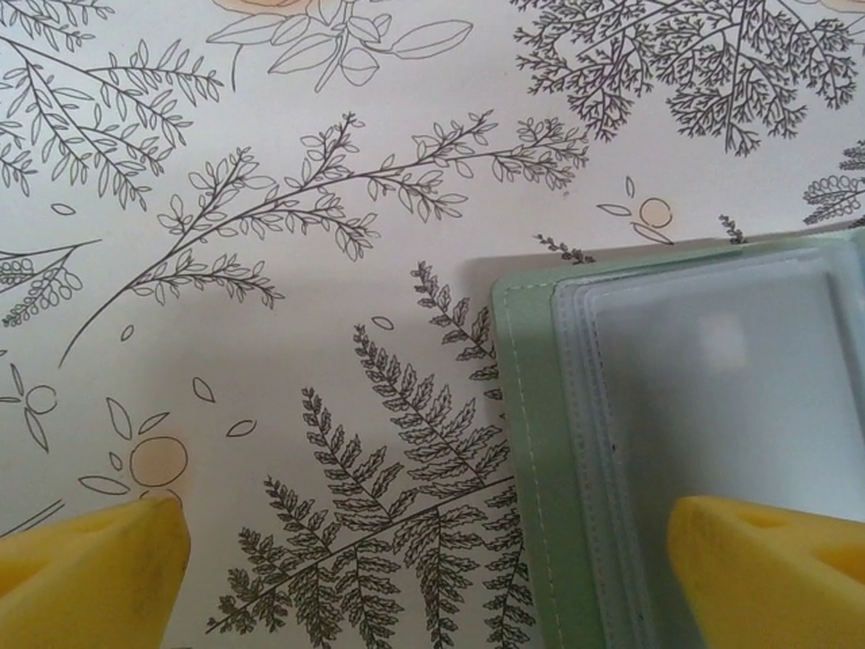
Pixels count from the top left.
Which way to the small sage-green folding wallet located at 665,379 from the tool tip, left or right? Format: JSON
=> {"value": "right"}
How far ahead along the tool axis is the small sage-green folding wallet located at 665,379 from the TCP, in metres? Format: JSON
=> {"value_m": 0.027}
